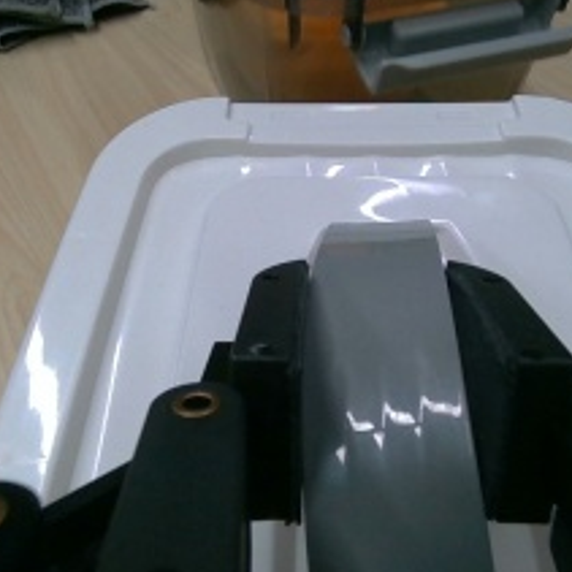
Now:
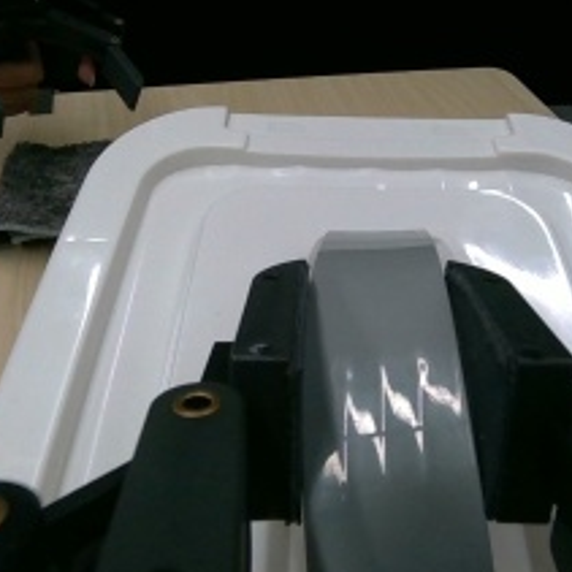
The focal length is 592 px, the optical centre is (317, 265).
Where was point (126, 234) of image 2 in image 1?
moved
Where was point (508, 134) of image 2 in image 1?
moved
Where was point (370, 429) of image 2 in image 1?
moved
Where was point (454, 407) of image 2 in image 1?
moved
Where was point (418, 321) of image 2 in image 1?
moved
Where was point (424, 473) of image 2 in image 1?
moved
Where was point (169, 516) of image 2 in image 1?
on the gripper
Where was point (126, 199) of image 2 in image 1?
moved
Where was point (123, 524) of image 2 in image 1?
on the gripper
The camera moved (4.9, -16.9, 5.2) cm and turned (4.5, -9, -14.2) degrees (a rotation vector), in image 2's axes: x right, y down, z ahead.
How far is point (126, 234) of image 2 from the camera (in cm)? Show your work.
Match in image 1: it moved, so can't triangulate
Estimated depth ≈ 15.3 cm
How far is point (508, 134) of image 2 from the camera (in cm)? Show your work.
Match in image 1: it moved, so can't triangulate
Estimated depth ≈ 19.0 cm
